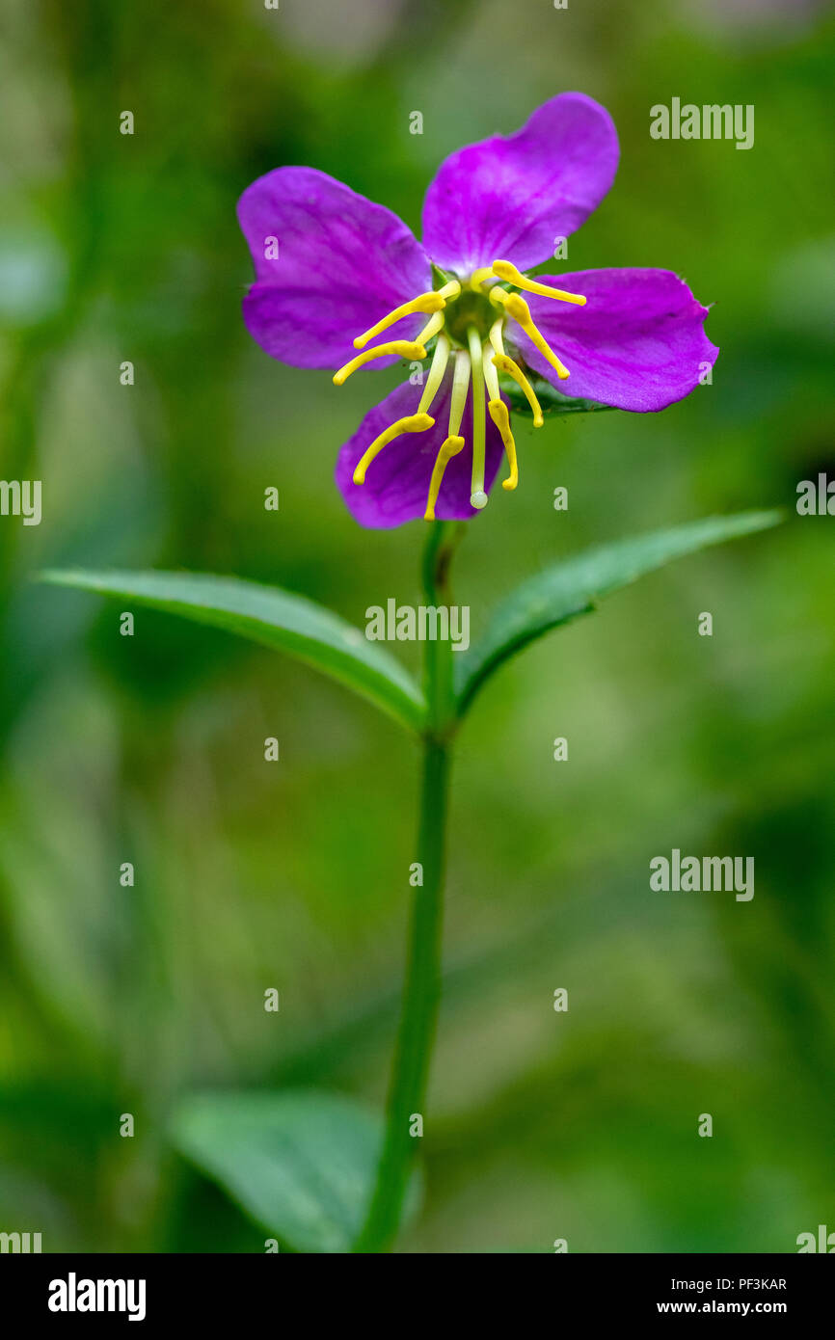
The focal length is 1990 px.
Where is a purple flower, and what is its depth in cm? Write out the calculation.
Pixel: (464, 306)
Edge pixels: (251, 334), (686, 285)
Span in the image = √((686 − 251)² + (334 − 285)²) = 438 px
True span ≈ 3.5 cm
Depth = focal length × true span ÷ span in the image = 1990 × 3.5 ÷ 438 = 15.9 cm
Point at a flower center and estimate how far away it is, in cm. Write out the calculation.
Pixel: (473, 361)
Edge pixels: (425, 518), (502, 260)
Span in the image = √((502 − 425)² + (518 − 260)²) = 269 px
True span ≈ 2.1 cm
Depth = focal length × true span ÷ span in the image = 1990 × 2.1 ÷ 269 = 15.5 cm
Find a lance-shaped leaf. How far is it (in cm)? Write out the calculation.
Pixel: (271, 628)
Edge pixels: (43, 574), (421, 694)
Span in the image = √((421 − 43)² + (694 − 574)²) = 397 px
True span ≈ 3.3 cm
Depth = focal length × true span ÷ span in the image = 1990 × 3.3 ÷ 397 = 16.5 cm
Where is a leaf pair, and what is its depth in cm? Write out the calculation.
Pixel: (377, 662)
Edge pixels: (44, 576), (779, 518)
Span in the image = √((779 − 44)² + (576 − 518)²) = 737 px
True span ≈ 6.1 cm
Depth = focal length × true span ÷ span in the image = 1990 × 6.1 ÷ 737 = 16.5 cm
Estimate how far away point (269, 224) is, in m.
0.157
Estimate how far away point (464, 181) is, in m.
0.158
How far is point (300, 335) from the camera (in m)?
0.161
